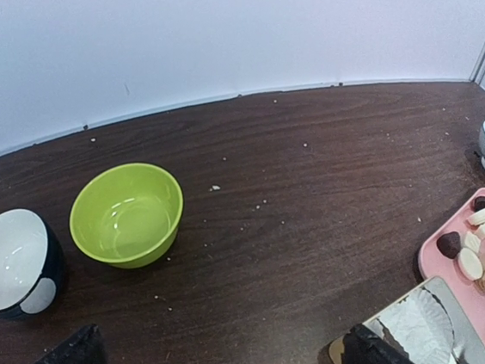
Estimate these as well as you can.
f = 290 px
Prompt: If a curtain were drawn across the photo starting from the right edge, would the black-and-white bowl at (x=14, y=261) be hidden before the centre is?
Response: no

Prompt: Suppose the robot wants the pink tray at (x=434, y=263) dead centre in its view. Should it rotate the camera left or right?
Response: right

Prompt: If this photo were cut into a left photo and a right photo, which one, right or left, would the black-and-white bowl at (x=14, y=261) mostly fit into?
Response: left

